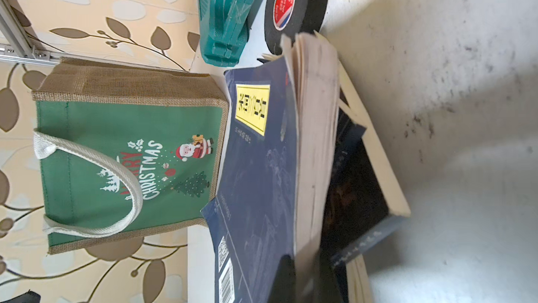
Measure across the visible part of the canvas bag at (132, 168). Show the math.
True size ≈ 28.5 cm
Opposite edges: (129, 67), (134, 236)
Apparent size = √((134 − 129)² + (236 − 67)²) = 169 px
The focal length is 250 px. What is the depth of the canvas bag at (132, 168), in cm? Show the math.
Depth = focal length × true size / apparent size = 250 × 28.5 / 169 = 42.2 cm
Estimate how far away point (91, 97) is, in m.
0.340
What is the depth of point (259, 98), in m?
0.169
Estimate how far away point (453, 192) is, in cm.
11.7
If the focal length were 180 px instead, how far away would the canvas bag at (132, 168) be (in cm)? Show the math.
Depth = focal length × true size / apparent size = 180 × 28.5 / 169 = 30.4 cm
